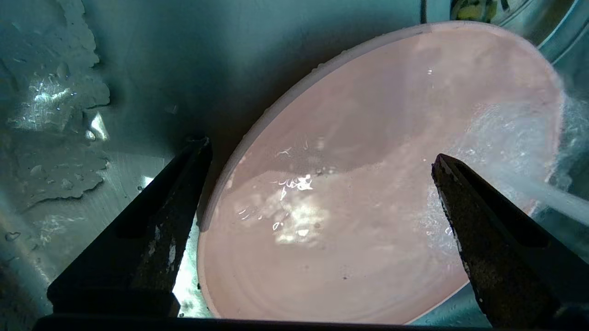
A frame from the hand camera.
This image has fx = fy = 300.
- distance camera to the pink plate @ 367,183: 15.6 cm
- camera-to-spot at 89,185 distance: 11.1 cm
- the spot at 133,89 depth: 10.1 cm
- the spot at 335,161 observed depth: 14.0 cm
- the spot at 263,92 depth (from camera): 12.0 cm
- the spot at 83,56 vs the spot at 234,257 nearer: the spot at 83,56
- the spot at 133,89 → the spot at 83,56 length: 1.6 cm
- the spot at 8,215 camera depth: 10.5 cm
